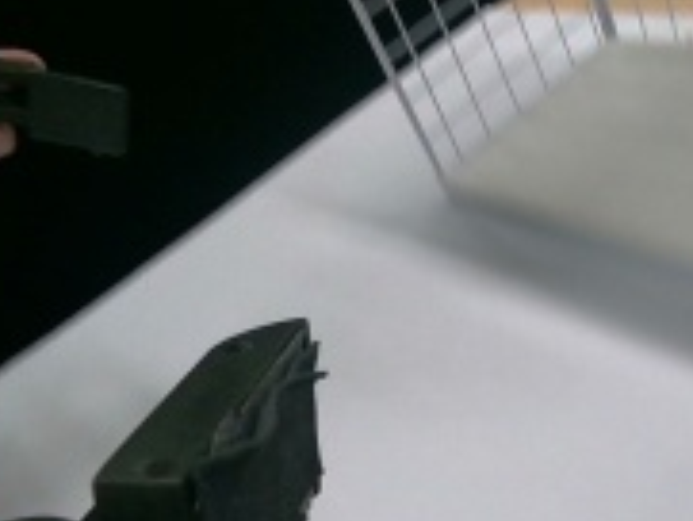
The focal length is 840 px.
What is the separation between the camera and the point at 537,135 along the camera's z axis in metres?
0.47

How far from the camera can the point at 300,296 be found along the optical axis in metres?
0.48

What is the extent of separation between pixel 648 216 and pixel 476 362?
10.6 cm

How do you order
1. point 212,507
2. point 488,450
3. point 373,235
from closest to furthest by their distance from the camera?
point 212,507 → point 488,450 → point 373,235

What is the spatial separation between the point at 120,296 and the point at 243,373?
19.77 inches

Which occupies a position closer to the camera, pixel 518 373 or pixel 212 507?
pixel 212 507

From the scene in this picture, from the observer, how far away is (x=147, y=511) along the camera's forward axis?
0.07m

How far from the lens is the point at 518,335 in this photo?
1.204ft

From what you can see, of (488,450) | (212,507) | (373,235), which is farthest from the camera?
(373,235)

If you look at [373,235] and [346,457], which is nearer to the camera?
[346,457]

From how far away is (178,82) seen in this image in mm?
900

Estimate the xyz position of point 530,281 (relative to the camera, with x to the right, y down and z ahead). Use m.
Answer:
(0.088, 0.010, 0.392)

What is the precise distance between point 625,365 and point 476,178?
0.18m

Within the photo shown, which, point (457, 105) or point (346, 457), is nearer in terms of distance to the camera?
point (346, 457)

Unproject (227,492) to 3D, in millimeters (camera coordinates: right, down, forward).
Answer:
(-10, 20, 74)

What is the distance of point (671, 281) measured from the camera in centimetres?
34.4

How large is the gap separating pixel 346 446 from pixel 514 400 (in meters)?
0.08

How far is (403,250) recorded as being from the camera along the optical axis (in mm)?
462

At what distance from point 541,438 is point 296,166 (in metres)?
0.33

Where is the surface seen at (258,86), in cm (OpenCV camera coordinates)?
(-8.6, -18.0, 92.0)

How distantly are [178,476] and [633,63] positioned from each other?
474 millimetres

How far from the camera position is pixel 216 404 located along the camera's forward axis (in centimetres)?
8.2

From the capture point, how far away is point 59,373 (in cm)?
53.3
